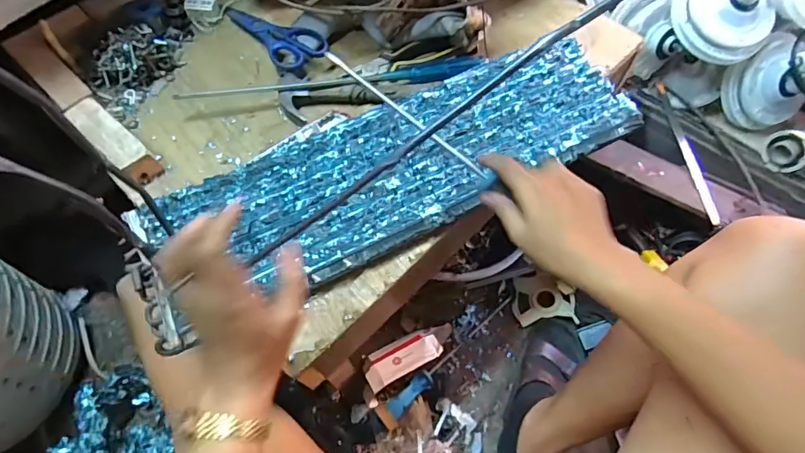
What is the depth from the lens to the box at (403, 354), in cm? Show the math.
Edge pixels: (365, 378), (451, 327)
Actual size across the view ~ 16.2 cm
Apparent size = sqrt((451 - 365)**2 + (378 - 327)**2) = 100 px
Focal length ~ 470 px
Depth = focal length * actual size / apparent size = 470 * 16.2 / 100 = 76.1 cm
